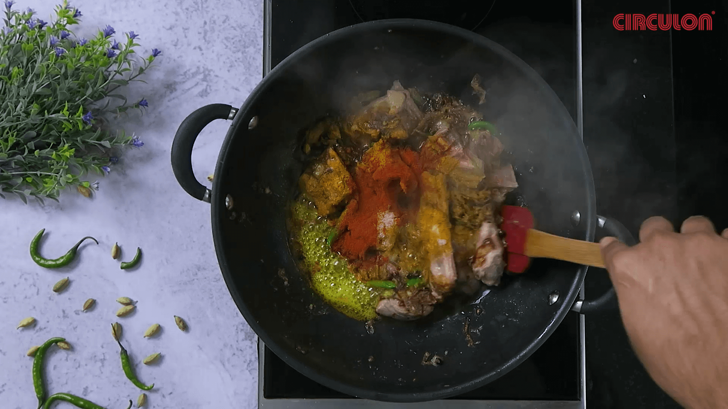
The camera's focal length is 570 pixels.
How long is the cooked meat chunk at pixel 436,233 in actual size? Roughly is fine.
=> 0.12 meters, roughly.
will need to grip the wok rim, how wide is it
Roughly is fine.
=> It's about 0.33 meters across.
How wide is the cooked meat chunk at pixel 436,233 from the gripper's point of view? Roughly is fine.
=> roughly 0.03 meters
